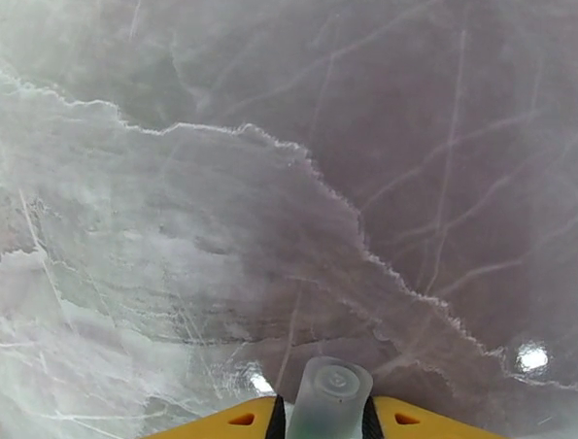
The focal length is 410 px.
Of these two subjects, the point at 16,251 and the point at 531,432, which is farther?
the point at 16,251

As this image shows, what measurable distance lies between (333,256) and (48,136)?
0.09 m

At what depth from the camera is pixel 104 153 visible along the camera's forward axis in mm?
98

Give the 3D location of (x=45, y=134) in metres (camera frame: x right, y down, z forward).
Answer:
(-0.074, -0.025, 0.105)

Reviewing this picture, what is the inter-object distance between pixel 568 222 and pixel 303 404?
72 mm

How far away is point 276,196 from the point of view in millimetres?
85

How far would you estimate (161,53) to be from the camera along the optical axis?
8.6 cm

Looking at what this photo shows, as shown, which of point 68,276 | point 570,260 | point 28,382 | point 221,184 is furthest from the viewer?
point 28,382

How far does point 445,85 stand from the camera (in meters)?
0.07

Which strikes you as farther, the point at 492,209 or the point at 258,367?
the point at 258,367

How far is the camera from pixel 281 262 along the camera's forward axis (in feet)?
0.29

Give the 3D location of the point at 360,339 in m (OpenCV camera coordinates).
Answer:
(0.016, 0.026, 0.087)

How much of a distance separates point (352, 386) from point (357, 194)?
4.4 centimetres

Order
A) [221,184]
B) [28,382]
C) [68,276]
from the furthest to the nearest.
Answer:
[28,382] → [68,276] → [221,184]

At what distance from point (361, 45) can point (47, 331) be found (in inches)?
5.54

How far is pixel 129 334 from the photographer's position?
11.1cm

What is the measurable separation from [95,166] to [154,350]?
53 mm

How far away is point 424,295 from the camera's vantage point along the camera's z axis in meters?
0.08

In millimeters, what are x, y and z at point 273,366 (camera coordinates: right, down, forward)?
(-4, 36, 97)

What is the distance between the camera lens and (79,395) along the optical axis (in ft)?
0.44

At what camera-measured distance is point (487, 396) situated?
0.267ft

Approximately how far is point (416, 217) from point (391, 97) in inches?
0.92

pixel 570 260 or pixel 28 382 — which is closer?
pixel 570 260
